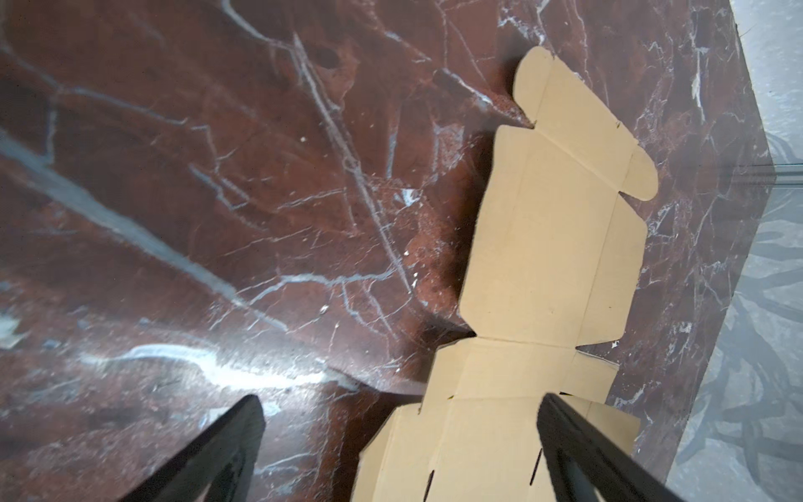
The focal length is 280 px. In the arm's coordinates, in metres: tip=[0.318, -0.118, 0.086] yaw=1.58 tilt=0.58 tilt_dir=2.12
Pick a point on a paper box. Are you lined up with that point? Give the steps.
Paper box: pixel (561, 234)
Where the gripper would land: (330, 322)
Offset right in the picture ≈ 0.199 m
Offset up in the picture ≈ 0.035 m
Picture right, in the arm's axes = (cos(yaw), sin(yaw)) = (cos(1.58), sin(1.58)) = (-0.009, 1.000)
Picture up, in the arm's axes = (-sin(yaw), cos(yaw)) = (-1.000, -0.009)
Move = offset right · picture right + offset up · picture up = 0.199 · (-0.009, 1.000) + 0.035 · (-1.000, -0.009) = (-0.037, 0.199) m
Target = tip + move = (0.318, -0.118) + (-0.037, 0.199) = (0.281, 0.081) m
Distance to move = √((-0.037)² + 0.199²) = 0.202 m
Lined up (within 0.02 m)? 0.202 ≥ 0.02, so no
